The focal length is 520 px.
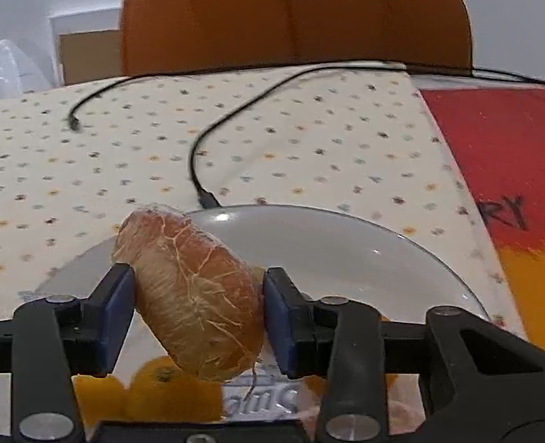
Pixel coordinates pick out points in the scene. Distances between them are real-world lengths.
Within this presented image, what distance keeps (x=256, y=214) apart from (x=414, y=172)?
139 millimetres

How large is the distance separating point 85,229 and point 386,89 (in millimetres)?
295

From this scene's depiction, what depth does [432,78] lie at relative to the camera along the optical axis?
0.49 metres

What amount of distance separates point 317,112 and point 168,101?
0.467ft

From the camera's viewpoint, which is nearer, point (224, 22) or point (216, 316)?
point (216, 316)

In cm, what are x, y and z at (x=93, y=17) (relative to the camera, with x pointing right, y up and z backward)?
(-59.2, 67.9, -157.8)

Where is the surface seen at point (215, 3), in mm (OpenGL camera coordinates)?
(-66, 264, -596)

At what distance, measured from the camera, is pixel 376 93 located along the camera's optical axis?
1.508 feet

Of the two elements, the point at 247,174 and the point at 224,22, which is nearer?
the point at 247,174

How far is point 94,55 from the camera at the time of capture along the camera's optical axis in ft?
5.32

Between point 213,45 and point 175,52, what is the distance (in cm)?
5.9

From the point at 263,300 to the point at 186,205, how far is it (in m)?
0.22

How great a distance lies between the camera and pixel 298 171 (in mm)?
366

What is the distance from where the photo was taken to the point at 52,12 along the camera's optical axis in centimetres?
158.3

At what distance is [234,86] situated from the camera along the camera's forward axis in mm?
493

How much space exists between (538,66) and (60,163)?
1.18m

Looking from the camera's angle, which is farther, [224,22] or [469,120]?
[224,22]

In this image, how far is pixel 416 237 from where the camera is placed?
0.988 ft

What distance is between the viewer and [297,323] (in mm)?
102

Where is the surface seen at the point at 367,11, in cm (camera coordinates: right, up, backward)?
(13.5, 27.8, -65.8)

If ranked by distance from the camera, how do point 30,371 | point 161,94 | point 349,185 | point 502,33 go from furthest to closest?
1. point 502,33
2. point 161,94
3. point 349,185
4. point 30,371

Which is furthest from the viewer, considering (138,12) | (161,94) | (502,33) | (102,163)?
(502,33)

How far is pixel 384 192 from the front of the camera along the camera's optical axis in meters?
0.34
